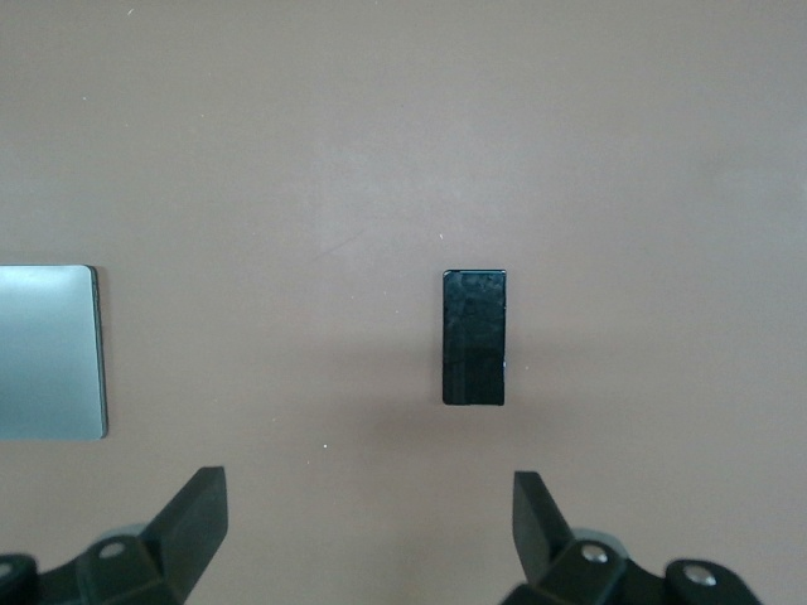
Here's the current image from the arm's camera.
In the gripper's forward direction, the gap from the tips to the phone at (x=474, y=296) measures 39.6 cm.
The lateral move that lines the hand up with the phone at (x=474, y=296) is 9.2 cm right.
